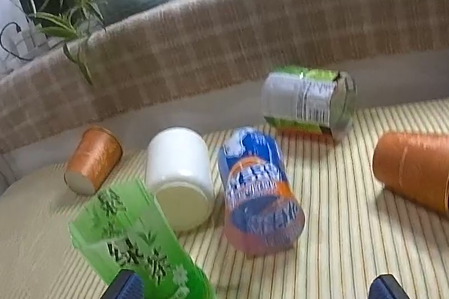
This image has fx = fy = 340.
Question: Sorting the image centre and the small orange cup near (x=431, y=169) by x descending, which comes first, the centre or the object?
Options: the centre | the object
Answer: the object

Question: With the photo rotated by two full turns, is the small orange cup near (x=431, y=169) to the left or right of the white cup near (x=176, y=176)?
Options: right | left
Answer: right

